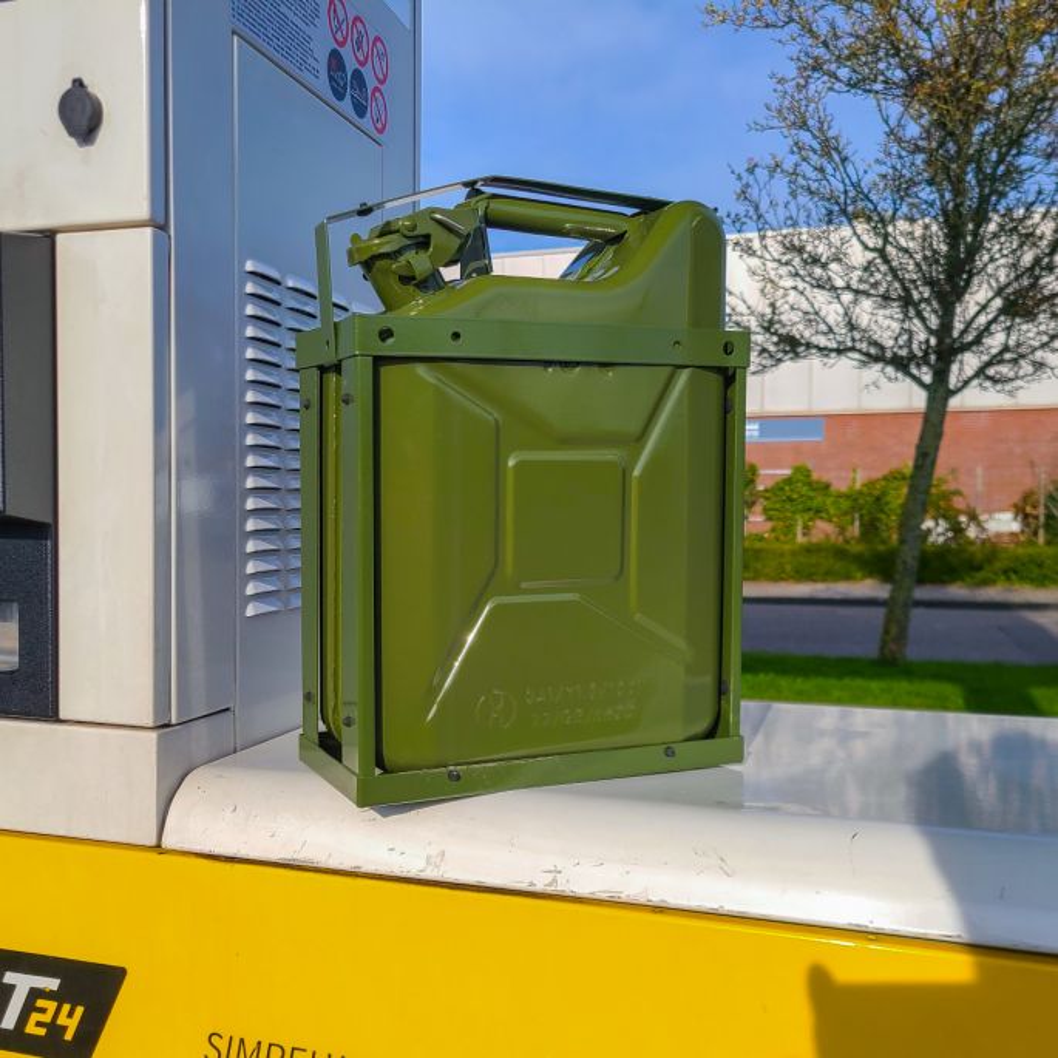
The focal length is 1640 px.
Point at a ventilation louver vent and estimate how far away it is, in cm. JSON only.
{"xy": [274, 433], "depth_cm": 137.8}
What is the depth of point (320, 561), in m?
1.232
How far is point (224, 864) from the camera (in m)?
1.184
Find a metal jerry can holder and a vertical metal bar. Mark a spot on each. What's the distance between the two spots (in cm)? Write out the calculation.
Metal jerry can holder: pixel (524, 502), depth ~ 116.0 cm
Vertical metal bar: pixel (365, 564), depth ~ 112.2 cm
Gap across the image ~ 11.7 cm
Depth gap = 116.0 - 112.2 = 3.8 cm
Distance = sqrt(gap across the image**2 + depth gap**2) = sqrt(11.7**2 + 3.8**2) = 12.3 cm
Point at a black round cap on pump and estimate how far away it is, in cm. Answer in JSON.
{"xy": [81, 111], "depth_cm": 121.7}
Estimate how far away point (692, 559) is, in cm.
121.8
